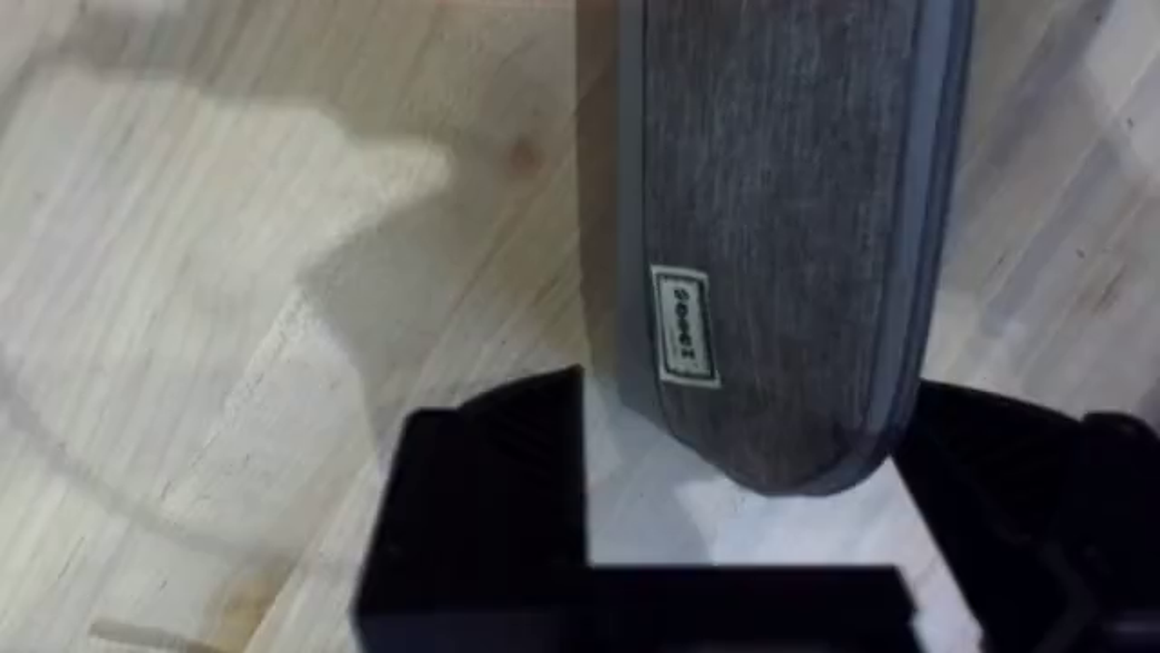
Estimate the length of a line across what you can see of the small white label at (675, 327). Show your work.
True size ≈ 1.5 cm
Endpoints: (656, 329), (707, 325)
Size in pixels = √((707 - 656)² + (329 - 325)²) = 51 px
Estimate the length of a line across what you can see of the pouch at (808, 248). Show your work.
True size ≈ 8.6 cm
Endpoints: (618, 248), (941, 248)
Size in pixels = 941 - 618 = 323 px
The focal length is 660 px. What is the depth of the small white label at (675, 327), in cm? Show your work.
Depth = focal length · true size / size in pixels = 660 · 1.5 / 51 = 19.4 cm
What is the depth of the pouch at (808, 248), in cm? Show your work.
Depth = focal length · true size / size in pixels = 660 · 8.6 / 323 = 17.6 cm
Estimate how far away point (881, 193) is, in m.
0.167
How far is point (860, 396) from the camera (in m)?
0.168
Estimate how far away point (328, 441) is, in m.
0.218
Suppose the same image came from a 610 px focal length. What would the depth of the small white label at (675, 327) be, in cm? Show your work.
Depth = focal length · true size / size in pixels = 610 · 1.5 / 51 = 17.9 cm
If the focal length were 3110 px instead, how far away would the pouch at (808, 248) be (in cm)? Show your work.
Depth = focal length · true size / size in pixels = 3110 · 8.6 / 323 = 82.8 cm
